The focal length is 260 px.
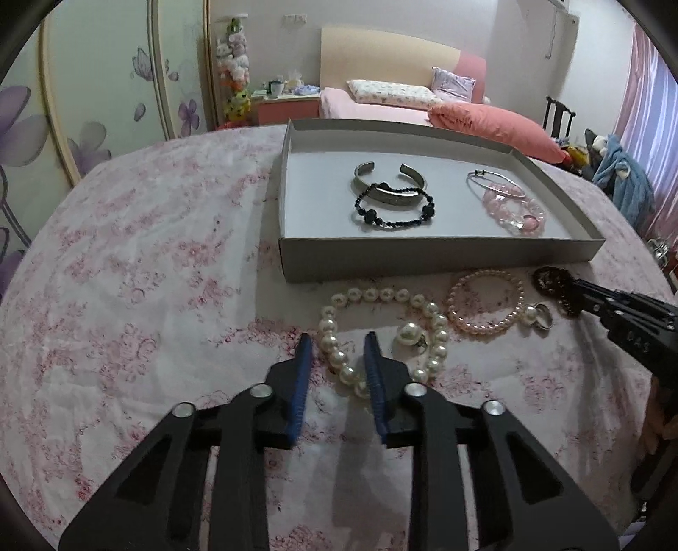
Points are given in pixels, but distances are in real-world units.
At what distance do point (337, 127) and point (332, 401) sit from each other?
0.274 metres

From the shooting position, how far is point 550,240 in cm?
14.8

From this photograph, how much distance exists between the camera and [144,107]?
30.98 inches

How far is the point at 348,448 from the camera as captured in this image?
0.316 ft

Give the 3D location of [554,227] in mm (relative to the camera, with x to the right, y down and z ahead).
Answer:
(246, -55, 219)

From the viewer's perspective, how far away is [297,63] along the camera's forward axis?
1.517 meters

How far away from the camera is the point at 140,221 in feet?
0.604

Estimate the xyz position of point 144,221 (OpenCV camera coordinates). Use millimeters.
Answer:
(-174, -48, 184)

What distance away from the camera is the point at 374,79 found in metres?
1.629

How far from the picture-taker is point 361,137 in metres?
0.272

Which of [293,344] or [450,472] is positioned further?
[293,344]

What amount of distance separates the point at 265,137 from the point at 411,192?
20.6 cm

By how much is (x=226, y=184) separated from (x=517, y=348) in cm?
26.8

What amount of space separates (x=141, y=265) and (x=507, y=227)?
0.307m

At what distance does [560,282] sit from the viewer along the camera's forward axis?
160mm

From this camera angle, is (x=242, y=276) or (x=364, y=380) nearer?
(x=364, y=380)

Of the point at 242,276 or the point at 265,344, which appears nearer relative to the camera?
the point at 265,344

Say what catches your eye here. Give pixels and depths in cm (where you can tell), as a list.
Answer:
- pink flowered cloth [148,296]: 13.7 cm
- pink pearl bracelet [451,306]
- white pearl bracelet [381,293]
- silver cuff [391,196]: 20.2 cm
- dark red bead bracelet [551,279]
- black bead bracelet [368,216]
